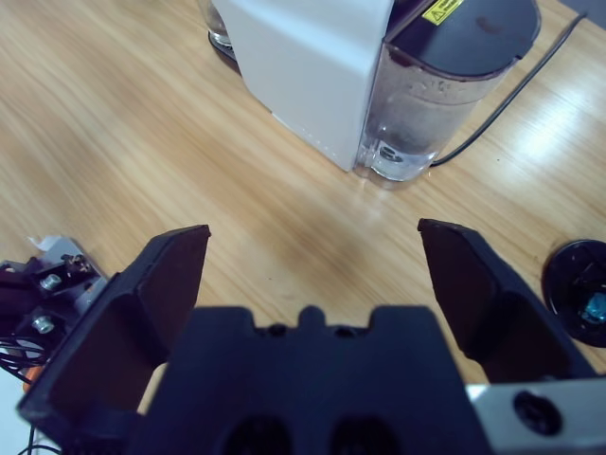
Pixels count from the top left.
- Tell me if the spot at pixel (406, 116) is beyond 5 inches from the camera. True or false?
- True.
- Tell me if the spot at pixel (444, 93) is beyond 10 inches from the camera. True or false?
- False.
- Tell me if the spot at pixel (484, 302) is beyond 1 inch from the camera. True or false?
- True.
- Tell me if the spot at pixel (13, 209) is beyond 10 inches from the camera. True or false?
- True.
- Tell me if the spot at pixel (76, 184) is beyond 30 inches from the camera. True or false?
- False.
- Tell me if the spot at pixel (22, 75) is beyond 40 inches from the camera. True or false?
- False.
